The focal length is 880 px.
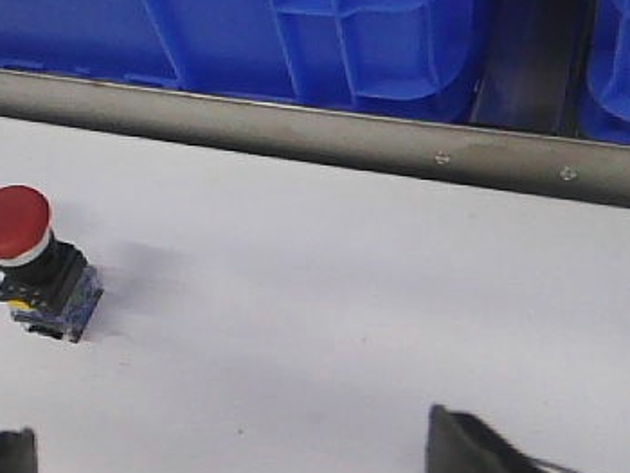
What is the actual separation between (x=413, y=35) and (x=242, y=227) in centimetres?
12.5

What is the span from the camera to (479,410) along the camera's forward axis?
371 millimetres

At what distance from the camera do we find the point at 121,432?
383mm

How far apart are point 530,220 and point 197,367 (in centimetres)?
16.8

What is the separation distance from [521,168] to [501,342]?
90mm

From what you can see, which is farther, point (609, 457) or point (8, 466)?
point (609, 457)

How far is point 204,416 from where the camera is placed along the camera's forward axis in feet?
1.256

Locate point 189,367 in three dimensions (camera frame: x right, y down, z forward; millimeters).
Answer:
(-57, 60, 398)

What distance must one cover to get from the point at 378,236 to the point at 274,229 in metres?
0.052

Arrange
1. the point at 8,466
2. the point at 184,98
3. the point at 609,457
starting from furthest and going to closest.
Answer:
the point at 184,98 → the point at 609,457 → the point at 8,466

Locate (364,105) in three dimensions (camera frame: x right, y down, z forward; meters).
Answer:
(0.024, -0.064, 0.436)

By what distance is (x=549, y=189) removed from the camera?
43.8 centimetres

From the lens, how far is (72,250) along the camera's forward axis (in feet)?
1.306

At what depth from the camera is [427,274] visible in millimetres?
415

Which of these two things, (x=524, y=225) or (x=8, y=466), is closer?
(x=8, y=466)

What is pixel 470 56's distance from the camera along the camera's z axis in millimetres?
429

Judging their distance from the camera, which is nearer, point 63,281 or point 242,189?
point 63,281

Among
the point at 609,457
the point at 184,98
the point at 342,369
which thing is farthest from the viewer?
the point at 184,98

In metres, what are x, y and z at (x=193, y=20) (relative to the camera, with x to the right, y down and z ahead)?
(-0.057, -0.102, 0.417)

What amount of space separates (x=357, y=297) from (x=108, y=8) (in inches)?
7.28

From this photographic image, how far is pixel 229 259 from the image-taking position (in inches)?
17.04

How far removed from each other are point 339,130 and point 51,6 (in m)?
0.159

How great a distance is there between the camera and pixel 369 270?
0.419 m
